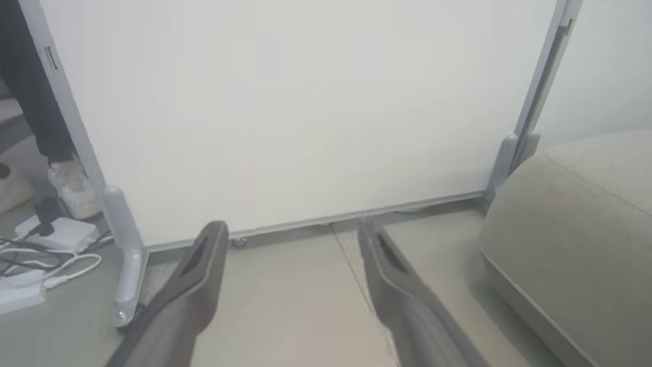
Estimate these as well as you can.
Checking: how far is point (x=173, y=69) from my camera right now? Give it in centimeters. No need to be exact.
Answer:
56
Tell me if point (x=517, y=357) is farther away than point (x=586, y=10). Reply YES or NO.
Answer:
NO
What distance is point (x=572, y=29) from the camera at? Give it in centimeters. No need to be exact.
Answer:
79
